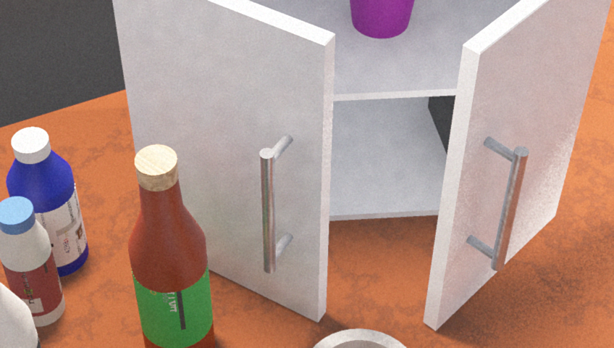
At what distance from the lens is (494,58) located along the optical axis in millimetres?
746

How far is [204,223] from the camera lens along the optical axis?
952 millimetres

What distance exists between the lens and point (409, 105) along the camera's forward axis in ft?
3.753

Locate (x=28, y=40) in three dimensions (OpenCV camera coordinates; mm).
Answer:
(-313, -150, 1226)

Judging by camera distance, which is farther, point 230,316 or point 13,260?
point 230,316

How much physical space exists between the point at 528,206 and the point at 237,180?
0.268 meters

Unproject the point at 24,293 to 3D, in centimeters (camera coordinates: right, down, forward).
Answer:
(-23.9, 10.1, 92.2)

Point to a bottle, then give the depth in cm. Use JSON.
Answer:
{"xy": [49, 196], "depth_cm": 92.0}

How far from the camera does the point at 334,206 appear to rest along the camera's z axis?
1046 millimetres

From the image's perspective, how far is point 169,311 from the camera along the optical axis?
33.73 inches

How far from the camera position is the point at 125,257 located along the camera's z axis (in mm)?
1011

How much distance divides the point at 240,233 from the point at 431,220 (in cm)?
20.9

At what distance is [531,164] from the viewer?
0.918 meters

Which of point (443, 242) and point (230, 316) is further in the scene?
point (230, 316)

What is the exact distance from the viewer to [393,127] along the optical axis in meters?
1.121

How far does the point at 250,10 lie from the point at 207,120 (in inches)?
5.07

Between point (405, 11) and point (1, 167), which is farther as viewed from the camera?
point (1, 167)

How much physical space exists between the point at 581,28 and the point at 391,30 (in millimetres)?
188
